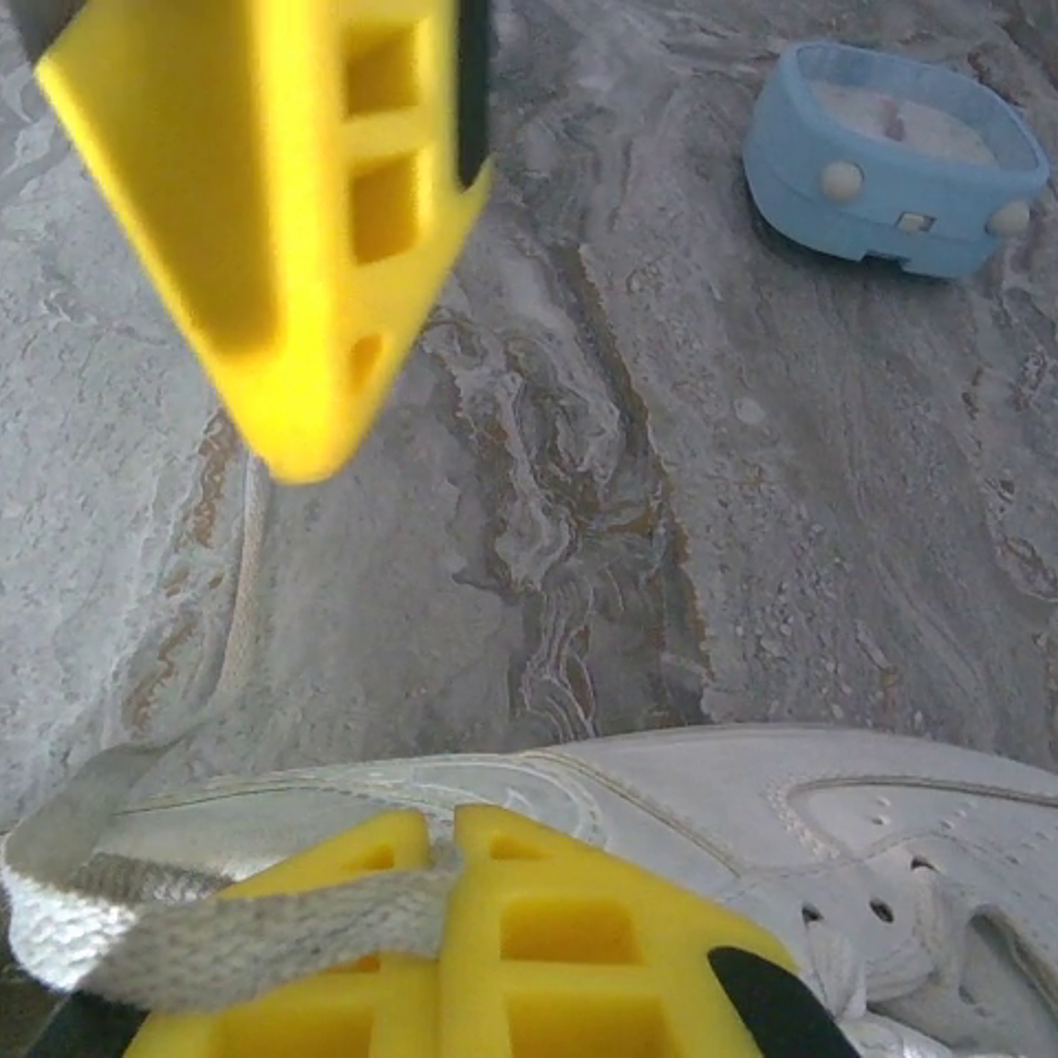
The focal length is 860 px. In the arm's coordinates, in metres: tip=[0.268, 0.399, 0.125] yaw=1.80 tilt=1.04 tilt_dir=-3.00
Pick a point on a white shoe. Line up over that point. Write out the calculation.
White shoe: pixel (944, 887)
Where the gripper would land: (367, 976)
Offset right in the image ≈ 0.087 m
Offset up in the image ≈ 0.005 m
Image right, in the arm's axes = (cos(yaw), sin(yaw)) = (cos(1.80), sin(1.80)) = (-0.227, 0.974)
Image up, in the arm's axes = (-sin(yaw), cos(yaw)) = (-0.974, -0.227)
Move = offset right * image right + offset up * image up = 0.087 * (-0.227, 0.974) + 0.005 * (-0.974, -0.227) = (-0.025, 0.084) m
Target = tip + move = (0.268, 0.399) + (-0.025, 0.084) = (0.243, 0.483) m
Length of the move = sqrt((-0.025)^2 + 0.084^2) = 0.088 m
Lined up before moving (within 0.02 m)? 0.088 >= 0.02, so no
